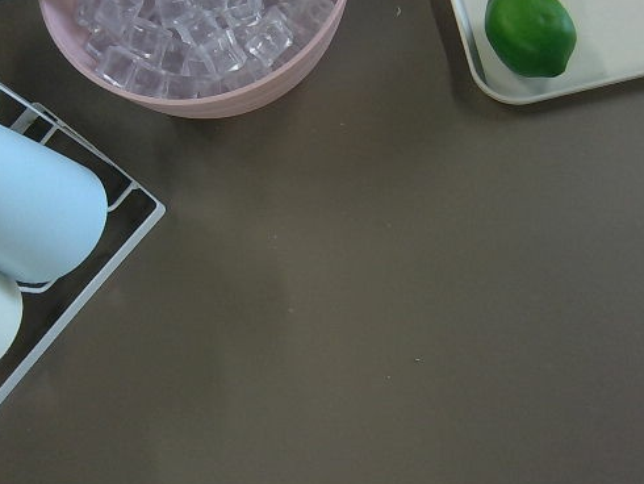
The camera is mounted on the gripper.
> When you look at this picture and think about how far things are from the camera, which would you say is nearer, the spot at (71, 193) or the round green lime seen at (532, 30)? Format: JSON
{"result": "spot at (71, 193)"}
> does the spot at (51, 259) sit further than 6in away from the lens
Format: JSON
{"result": true}
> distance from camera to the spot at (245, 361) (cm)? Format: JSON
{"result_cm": 41.3}
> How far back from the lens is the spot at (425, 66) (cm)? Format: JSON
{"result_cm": 43.9}
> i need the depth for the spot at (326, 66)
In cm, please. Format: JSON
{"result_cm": 44.7}
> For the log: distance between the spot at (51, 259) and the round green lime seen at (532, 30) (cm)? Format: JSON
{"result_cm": 32.2}
